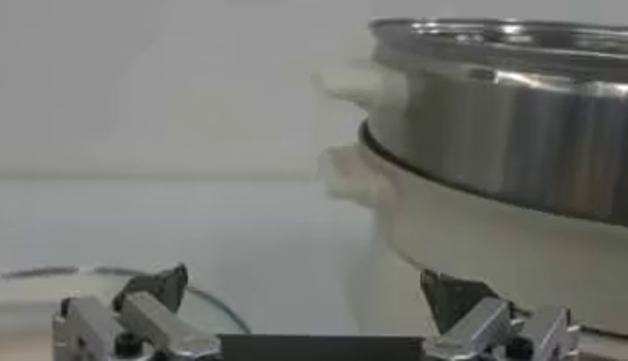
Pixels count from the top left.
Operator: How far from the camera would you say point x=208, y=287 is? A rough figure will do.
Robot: From the look of it, point x=208, y=287 is 0.50 metres from the camera.
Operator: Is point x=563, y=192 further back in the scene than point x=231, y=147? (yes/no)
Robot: No
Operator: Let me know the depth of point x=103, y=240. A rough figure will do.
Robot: Point x=103, y=240 is at a depth of 0.59 metres.
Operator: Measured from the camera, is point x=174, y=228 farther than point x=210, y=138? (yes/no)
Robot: No
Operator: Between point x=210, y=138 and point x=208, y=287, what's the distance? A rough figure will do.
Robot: In the real scene, point x=210, y=138 and point x=208, y=287 are separated by 0.27 metres, point to point.
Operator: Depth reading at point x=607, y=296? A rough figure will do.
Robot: The depth of point x=607, y=296 is 0.30 metres.
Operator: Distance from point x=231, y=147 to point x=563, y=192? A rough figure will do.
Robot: Measured in 3D, the distance from point x=563, y=192 to point x=231, y=147 is 0.50 metres.
